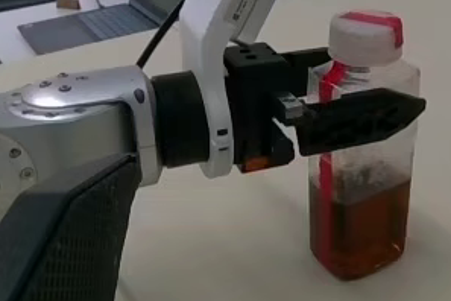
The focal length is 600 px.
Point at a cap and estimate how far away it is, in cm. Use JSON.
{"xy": [365, 38], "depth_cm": 29.7}
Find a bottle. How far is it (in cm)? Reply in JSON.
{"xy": [357, 184], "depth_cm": 32.6}
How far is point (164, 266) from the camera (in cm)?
37.3
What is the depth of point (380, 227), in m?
0.347
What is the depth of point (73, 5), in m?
1.066
